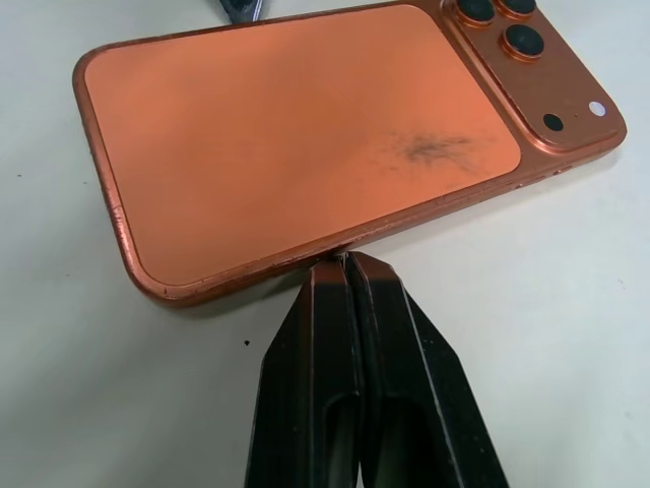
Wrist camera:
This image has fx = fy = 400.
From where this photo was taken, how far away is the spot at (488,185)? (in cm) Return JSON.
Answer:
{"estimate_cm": 10.7}
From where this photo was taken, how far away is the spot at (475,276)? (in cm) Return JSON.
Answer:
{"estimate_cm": 11.2}
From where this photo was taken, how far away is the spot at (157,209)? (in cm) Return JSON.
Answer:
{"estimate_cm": 8.9}
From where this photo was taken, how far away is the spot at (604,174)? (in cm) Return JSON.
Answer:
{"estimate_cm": 13.9}
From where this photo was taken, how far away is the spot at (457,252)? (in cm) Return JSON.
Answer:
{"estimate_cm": 11.3}
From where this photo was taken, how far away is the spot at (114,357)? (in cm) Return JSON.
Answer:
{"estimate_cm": 9.1}
